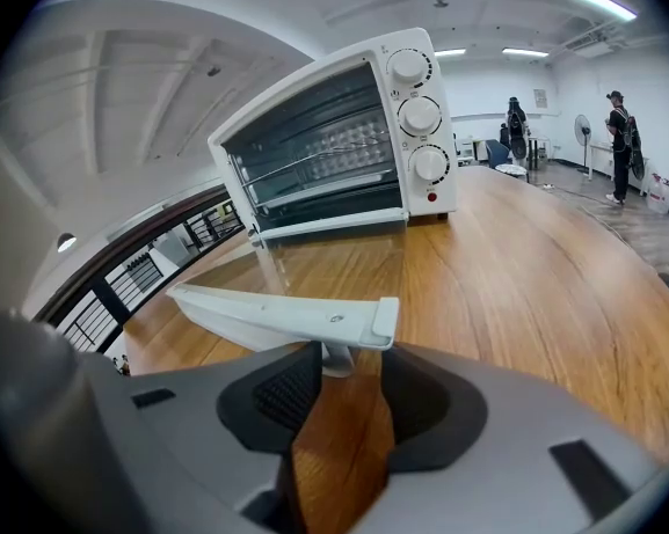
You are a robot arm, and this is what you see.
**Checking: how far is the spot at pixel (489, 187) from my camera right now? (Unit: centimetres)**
30.6 cm.

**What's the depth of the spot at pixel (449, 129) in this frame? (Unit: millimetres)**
146 mm.

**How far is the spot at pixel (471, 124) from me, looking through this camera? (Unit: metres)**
2.890 m.

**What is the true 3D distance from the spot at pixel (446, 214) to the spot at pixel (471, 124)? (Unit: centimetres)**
549.3 cm.

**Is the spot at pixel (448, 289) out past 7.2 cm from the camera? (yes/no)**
Yes.

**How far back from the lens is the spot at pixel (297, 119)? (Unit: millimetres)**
277 mm.

